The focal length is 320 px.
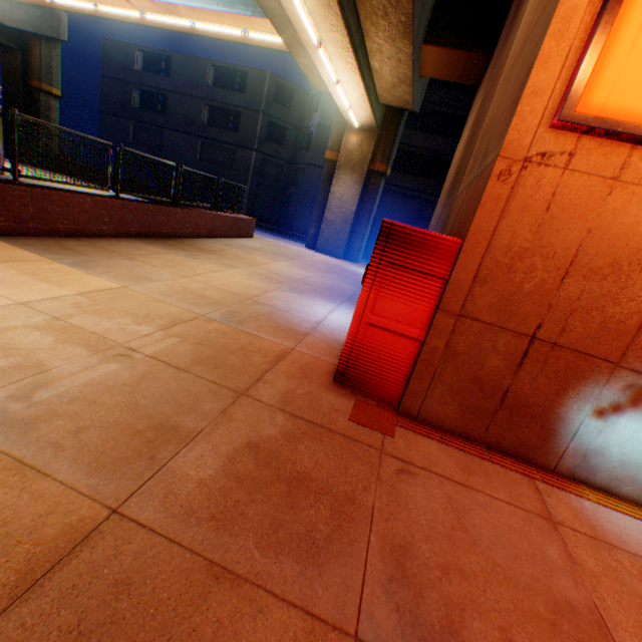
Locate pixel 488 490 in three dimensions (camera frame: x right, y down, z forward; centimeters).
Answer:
(151, 153, 290)

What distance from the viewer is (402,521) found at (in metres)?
2.34

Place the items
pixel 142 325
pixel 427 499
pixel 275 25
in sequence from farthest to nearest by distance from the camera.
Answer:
pixel 275 25 > pixel 142 325 > pixel 427 499

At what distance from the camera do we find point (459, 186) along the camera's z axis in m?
5.63

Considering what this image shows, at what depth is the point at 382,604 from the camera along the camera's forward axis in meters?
1.78

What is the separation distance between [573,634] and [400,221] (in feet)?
88.6

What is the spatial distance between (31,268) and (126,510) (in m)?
4.88

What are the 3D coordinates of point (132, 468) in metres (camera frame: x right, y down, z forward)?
(-1.27, 1.00, 2.16)

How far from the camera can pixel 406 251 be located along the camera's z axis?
3457 millimetres

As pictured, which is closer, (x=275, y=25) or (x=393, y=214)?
(x=275, y=25)

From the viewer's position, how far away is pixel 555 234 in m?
2.92

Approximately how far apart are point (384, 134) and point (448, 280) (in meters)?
14.8

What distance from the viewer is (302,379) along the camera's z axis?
3902mm

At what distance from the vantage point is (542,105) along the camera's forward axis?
2734mm

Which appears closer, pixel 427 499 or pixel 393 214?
pixel 427 499

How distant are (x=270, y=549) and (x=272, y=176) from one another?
31.9 meters

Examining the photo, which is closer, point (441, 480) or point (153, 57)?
point (441, 480)

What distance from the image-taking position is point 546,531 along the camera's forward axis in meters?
2.62

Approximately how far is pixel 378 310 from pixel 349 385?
103 centimetres

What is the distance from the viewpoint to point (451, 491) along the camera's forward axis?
277 centimetres

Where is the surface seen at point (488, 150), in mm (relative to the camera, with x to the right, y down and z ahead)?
(1892, -1926, 3637)

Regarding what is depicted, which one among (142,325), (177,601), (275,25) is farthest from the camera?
(275,25)

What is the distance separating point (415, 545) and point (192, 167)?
3429cm
